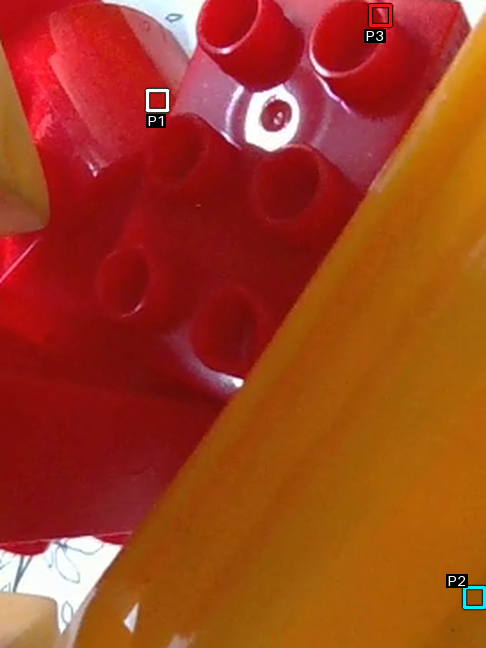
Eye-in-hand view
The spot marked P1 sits 0.103 m from the camera.
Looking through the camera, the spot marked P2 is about 0.075 m away.
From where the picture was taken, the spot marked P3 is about 0.074 m away.
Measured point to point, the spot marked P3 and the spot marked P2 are 0.064 m apart.
